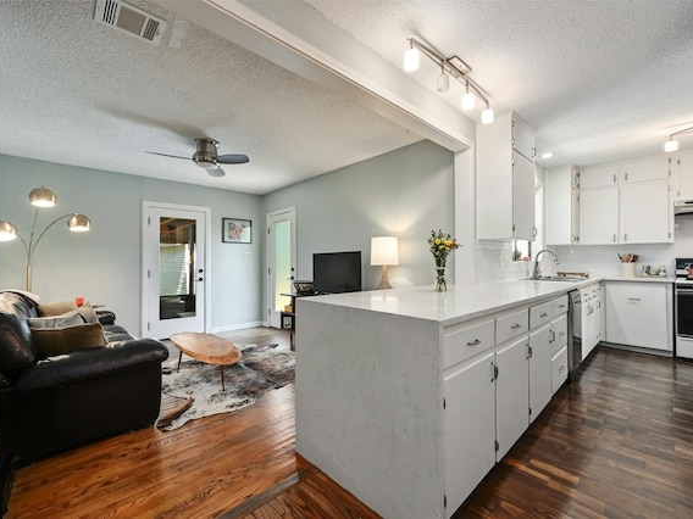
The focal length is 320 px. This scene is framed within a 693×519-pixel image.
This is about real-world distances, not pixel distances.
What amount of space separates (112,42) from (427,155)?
2.90 m

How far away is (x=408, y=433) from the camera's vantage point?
1.42 m

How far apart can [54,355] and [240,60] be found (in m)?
2.29

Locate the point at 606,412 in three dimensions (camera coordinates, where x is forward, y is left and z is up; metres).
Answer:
(2.48, -1.98, -1.16)

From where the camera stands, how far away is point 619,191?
4.38 metres

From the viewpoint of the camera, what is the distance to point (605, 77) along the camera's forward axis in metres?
2.45

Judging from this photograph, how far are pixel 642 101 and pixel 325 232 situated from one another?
3.71m

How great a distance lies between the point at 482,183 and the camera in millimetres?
3217

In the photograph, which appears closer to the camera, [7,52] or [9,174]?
[7,52]

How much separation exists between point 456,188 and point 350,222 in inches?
65.9

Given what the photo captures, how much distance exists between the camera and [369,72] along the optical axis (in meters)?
2.09

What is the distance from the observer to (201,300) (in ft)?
18.1

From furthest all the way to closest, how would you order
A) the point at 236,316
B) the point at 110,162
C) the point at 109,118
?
the point at 236,316 > the point at 110,162 > the point at 109,118

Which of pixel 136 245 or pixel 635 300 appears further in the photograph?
pixel 136 245

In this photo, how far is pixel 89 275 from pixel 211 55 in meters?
3.94

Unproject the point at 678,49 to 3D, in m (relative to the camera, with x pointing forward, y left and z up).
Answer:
(2.12, -2.15, 1.37)

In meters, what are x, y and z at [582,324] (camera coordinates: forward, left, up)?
(3.21, -2.32, -0.64)

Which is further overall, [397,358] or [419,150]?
[419,150]

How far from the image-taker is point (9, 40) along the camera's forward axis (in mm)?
1960

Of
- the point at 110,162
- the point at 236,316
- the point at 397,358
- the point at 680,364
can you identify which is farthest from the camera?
the point at 236,316

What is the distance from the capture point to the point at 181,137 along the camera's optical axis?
3.47 metres

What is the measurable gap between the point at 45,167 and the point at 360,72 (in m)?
4.57

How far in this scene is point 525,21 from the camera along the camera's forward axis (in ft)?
6.17
